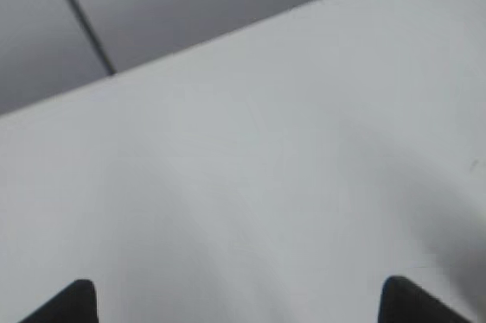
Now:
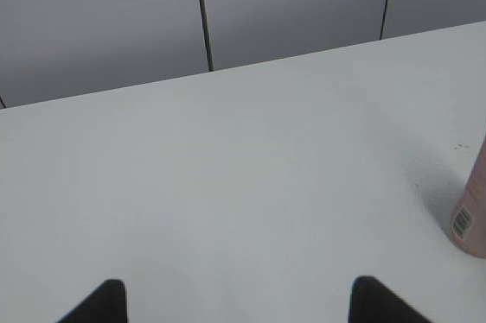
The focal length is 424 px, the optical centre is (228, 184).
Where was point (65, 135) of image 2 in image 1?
out of view
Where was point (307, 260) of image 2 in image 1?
out of view
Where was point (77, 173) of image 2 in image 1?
out of view
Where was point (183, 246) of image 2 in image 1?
out of view
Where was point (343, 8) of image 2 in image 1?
out of view
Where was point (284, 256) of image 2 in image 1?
out of view
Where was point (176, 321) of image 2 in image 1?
out of view
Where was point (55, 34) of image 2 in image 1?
out of view
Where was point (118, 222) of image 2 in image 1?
out of view
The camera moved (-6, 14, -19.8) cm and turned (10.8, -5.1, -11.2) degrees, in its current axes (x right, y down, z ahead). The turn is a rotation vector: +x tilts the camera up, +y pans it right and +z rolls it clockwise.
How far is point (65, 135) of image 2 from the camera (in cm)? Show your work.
Same point in image 1: out of view, so can't triangulate
Estimated depth ≈ 60.9 cm
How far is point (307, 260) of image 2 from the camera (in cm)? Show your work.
Same point in image 1: out of view, so can't triangulate
Estimated depth ≈ 42.7 cm
